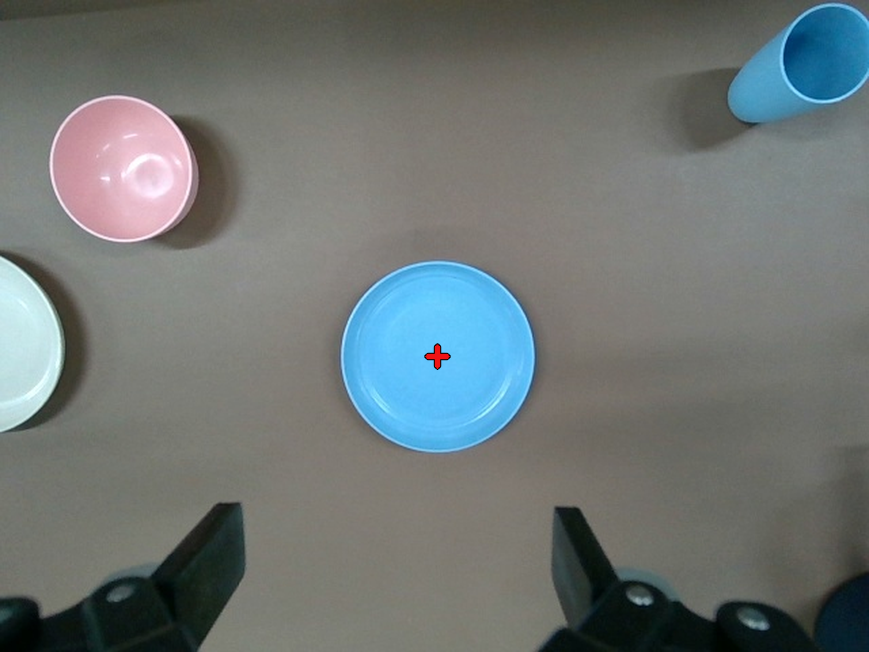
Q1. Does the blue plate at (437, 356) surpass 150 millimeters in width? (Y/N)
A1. Y

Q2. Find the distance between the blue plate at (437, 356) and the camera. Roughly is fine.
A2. 557 millimeters

